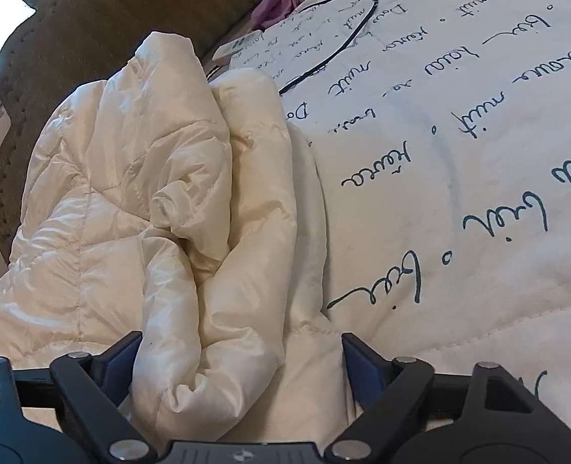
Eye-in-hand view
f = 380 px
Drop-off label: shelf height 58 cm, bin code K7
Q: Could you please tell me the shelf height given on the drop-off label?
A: 58 cm
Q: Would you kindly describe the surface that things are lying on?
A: They are lying on a pale fabric surface printed with dark, handwriting-like script.
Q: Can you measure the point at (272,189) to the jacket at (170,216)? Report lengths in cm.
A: 4.2 centimeters
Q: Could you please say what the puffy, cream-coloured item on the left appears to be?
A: It appears to be a folded padded jacket.
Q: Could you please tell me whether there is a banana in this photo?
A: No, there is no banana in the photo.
